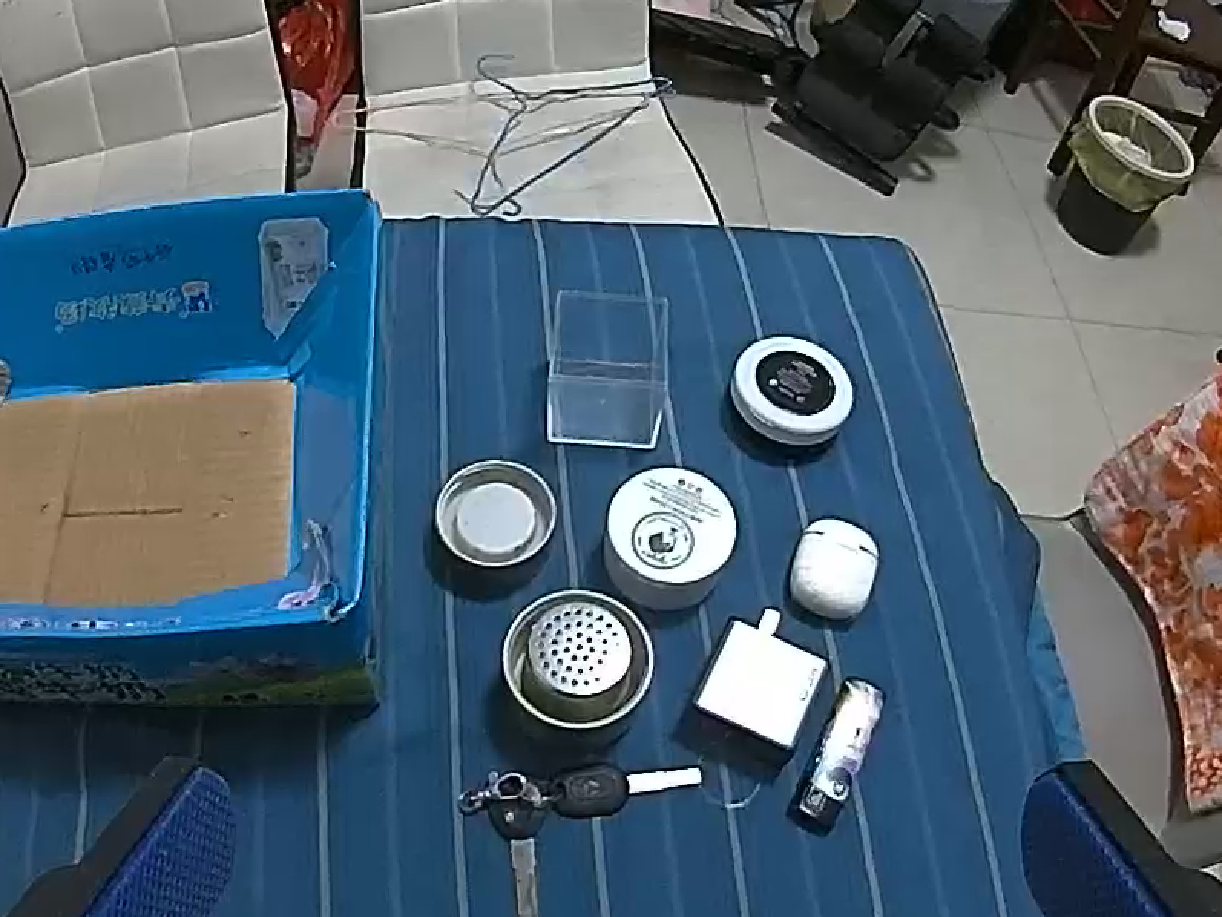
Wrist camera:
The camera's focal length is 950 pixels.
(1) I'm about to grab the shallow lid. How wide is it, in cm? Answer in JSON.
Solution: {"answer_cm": 6.5}
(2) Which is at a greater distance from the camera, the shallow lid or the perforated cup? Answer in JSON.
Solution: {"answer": "shallow lid"}
